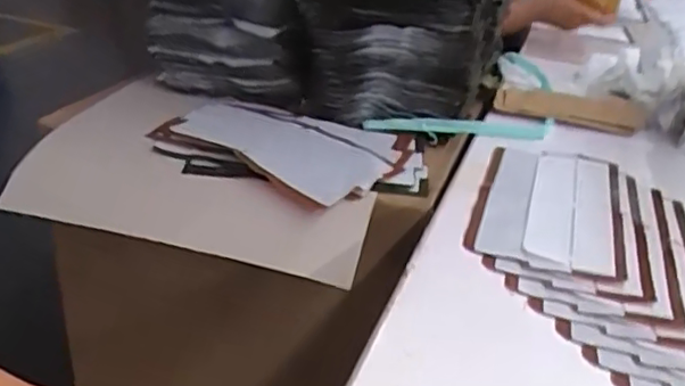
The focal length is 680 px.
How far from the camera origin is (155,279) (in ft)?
2.698

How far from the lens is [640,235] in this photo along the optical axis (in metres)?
0.560

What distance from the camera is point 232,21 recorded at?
32.08 inches

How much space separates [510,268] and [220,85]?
0.483 m

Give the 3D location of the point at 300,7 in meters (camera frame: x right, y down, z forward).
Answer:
(-0.048, -0.216, 0.795)

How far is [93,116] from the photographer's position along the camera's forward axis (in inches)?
30.96

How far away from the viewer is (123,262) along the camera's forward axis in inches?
32.83

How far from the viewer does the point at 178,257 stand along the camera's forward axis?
78.8 centimetres

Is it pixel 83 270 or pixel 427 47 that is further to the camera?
pixel 83 270

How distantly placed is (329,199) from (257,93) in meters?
0.255

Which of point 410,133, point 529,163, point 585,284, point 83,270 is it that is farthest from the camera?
point 83,270

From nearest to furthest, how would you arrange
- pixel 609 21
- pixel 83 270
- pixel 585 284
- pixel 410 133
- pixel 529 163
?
pixel 585 284
pixel 529 163
pixel 410 133
pixel 83 270
pixel 609 21

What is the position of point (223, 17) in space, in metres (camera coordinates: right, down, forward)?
(-0.142, -0.209, 0.818)

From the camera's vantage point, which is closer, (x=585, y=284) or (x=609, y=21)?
(x=585, y=284)

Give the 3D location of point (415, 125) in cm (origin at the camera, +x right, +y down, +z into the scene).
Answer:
(8.3, -7.6, 77.6)

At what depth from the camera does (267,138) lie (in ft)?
2.624

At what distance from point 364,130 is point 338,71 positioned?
0.075 m

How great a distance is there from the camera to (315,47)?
0.779 m

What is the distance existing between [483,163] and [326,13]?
254 millimetres

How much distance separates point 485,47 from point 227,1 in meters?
0.314

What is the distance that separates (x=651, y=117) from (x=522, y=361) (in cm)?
43.7

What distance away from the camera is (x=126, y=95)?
85.2cm

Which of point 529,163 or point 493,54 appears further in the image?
point 493,54
